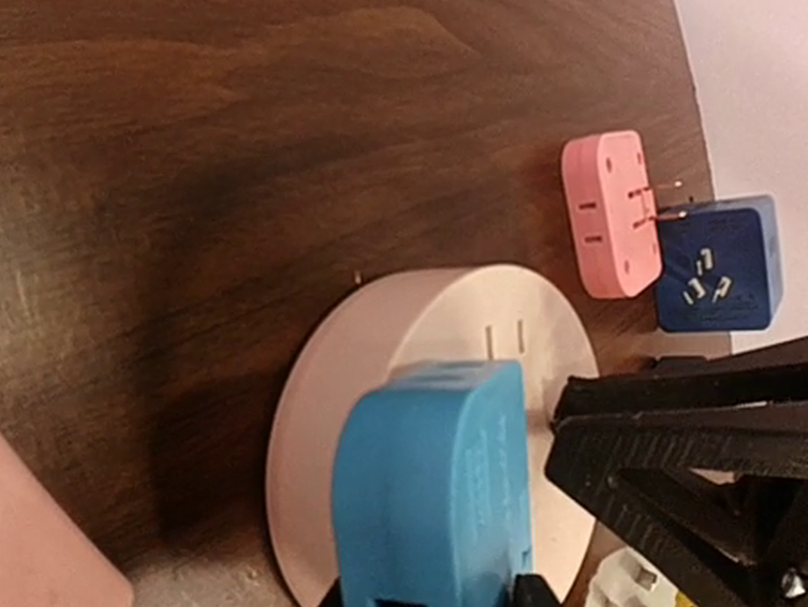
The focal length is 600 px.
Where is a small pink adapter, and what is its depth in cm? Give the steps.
Pixel: (609, 196)
Opposite edges: (599, 136), (628, 296)
Apparent size = sqrt((628 - 599)^2 + (296 - 136)^2) = 163 px
Real size ≈ 6.3 cm
Depth = focal length * real size / apparent size = 600 * 6.3 / 163 = 23.2 cm
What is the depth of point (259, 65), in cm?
12.3
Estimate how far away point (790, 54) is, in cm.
39.5
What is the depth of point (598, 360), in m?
0.24
